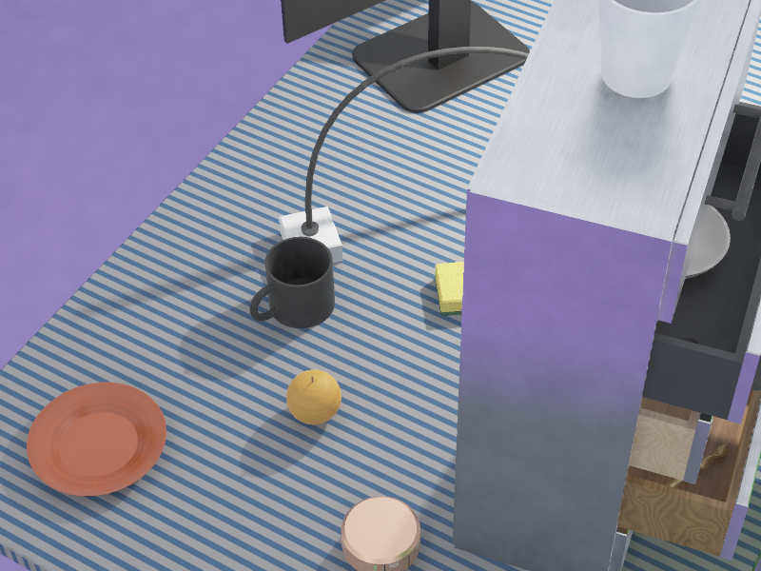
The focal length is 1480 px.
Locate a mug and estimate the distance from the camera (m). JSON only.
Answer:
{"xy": [297, 268], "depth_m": 1.846}

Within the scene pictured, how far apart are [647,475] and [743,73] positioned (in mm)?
429

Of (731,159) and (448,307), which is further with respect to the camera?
(448,307)

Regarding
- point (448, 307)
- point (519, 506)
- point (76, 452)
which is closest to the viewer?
point (519, 506)

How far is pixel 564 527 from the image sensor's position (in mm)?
1499

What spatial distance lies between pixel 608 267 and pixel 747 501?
0.326 meters

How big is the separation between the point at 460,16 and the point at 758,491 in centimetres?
79.9

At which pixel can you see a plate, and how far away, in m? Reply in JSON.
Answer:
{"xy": [96, 439], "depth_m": 1.700}

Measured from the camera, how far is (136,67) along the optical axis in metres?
3.245

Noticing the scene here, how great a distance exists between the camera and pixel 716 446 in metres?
1.544

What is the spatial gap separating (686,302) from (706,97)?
21.7cm

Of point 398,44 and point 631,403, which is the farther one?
point 398,44

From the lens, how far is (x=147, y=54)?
3.272 metres

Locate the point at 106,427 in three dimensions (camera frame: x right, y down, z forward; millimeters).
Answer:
(-318, 165, 1711)

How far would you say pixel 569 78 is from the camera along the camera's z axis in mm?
1286

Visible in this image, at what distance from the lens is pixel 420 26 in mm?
2177

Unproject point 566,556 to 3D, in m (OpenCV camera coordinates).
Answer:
(0.193, 0.281, 1.537)

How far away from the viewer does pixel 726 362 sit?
4.108 ft

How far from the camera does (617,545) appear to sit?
150.7 cm
